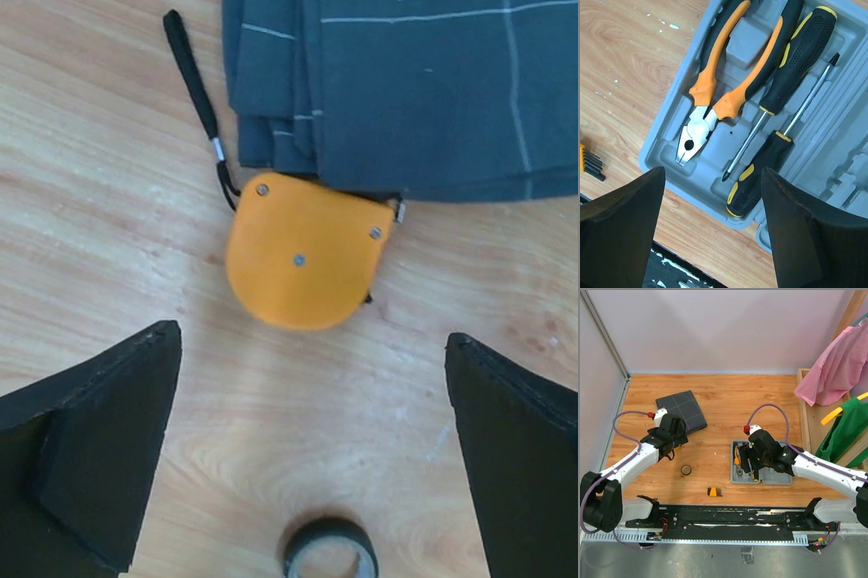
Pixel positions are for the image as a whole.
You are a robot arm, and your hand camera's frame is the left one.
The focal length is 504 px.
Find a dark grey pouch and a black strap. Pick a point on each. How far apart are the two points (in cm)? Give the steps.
Dark grey pouch: pixel (473, 81), depth: about 18.9 cm
Black strap: pixel (193, 88), depth: about 20.0 cm
Gap across the image: about 10.9 cm
Depth gap = 20.0 - 18.9 = 1.1 cm
Distance = sqrt(gap across the image^2 + depth gap^2) = sqrt(10.9^2 + 1.1^2) = 11.0 cm
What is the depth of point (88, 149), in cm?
20.2
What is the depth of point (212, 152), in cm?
20.6
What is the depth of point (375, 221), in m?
0.194
